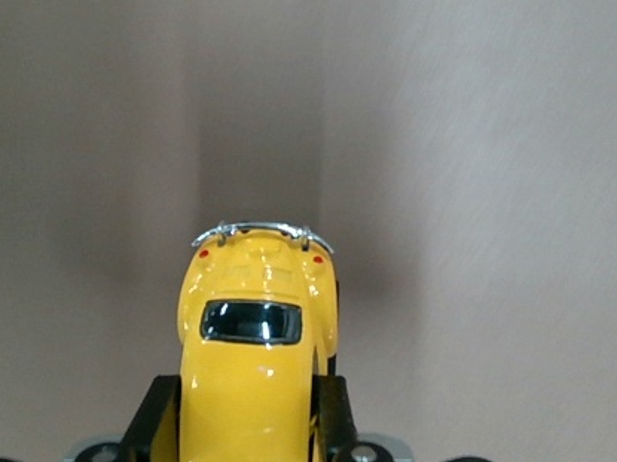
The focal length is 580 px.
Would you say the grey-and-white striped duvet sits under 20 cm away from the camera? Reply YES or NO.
I can't answer that: there isn't a grey-and-white striped duvet in the photo.
